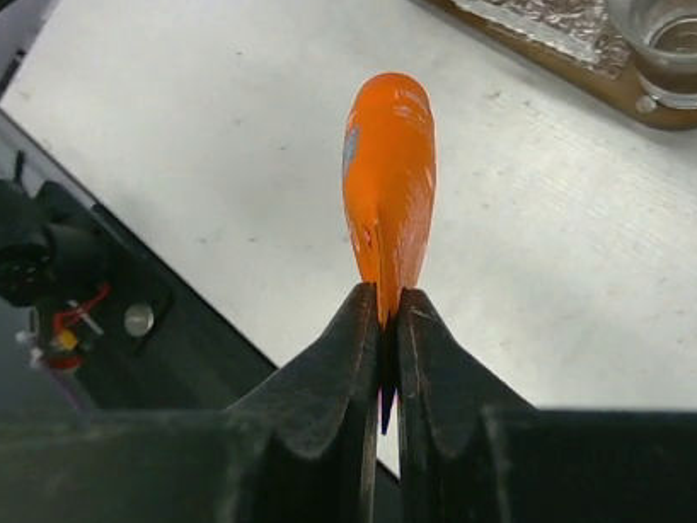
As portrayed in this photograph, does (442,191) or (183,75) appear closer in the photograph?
(442,191)

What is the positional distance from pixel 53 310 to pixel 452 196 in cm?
37.7

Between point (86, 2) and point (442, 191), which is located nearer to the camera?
point (442, 191)

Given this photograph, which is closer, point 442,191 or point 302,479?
point 302,479

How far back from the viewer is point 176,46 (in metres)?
0.62

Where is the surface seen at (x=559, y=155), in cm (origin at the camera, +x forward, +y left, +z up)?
(45.3, -14.7, 7.3)

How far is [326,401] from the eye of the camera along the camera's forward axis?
8.4 centimetres

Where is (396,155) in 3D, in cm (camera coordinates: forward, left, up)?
(17.8, -1.3, 2.8)

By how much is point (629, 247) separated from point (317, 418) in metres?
0.40

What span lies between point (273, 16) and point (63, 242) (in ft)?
0.85

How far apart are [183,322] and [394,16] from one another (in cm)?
30.9

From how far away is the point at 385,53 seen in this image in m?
0.52

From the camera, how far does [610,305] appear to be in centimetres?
43.0

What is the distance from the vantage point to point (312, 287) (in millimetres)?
534

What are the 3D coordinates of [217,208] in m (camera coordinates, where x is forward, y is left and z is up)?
(0.584, 0.112, 0.046)

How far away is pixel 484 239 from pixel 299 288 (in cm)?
15.5

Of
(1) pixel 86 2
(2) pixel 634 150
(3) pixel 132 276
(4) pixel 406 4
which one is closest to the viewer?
(2) pixel 634 150

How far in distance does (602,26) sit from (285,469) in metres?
0.36

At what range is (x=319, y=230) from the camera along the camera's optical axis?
0.54 metres

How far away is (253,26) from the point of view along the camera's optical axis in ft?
1.92

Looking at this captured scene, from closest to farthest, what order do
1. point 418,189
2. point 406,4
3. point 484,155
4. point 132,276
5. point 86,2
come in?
point 418,189 < point 484,155 < point 406,4 < point 132,276 < point 86,2

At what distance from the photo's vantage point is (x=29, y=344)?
2.185 feet

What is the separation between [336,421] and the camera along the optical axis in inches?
3.02
